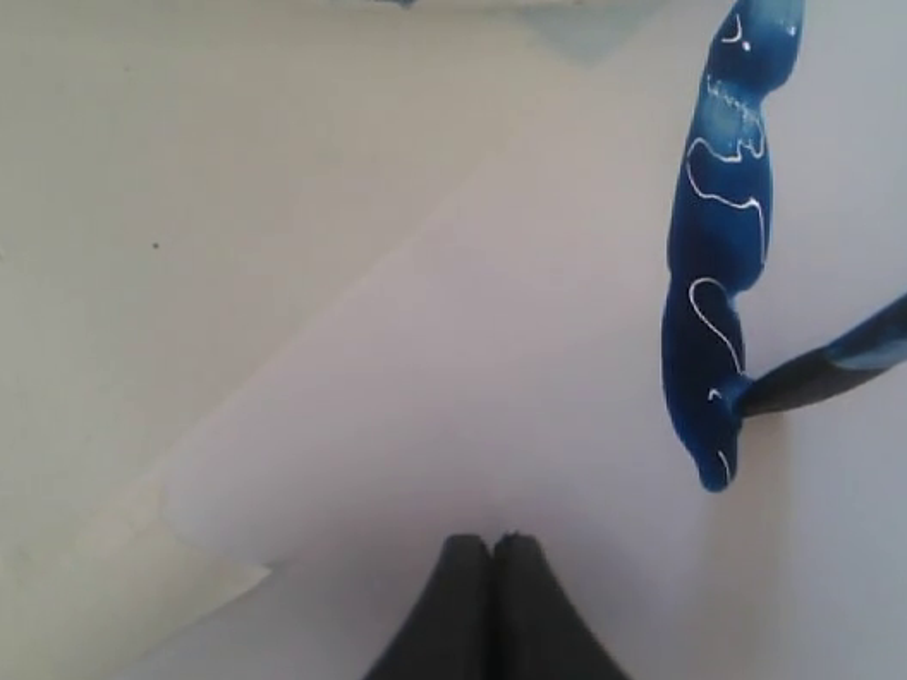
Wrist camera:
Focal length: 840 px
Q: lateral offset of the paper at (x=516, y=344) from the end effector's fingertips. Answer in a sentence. The lateral shift required before the jaws line up with the paper at (x=516, y=344) is 0.5 cm right.
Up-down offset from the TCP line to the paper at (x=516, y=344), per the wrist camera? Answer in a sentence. Measured in the wrist cam image, the paper at (x=516, y=344)'s vertical distance from the end effector's aim line is 2.4 cm up.
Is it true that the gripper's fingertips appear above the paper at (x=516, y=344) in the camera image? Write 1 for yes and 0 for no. 0.
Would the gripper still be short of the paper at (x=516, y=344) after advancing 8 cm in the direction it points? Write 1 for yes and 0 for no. 0
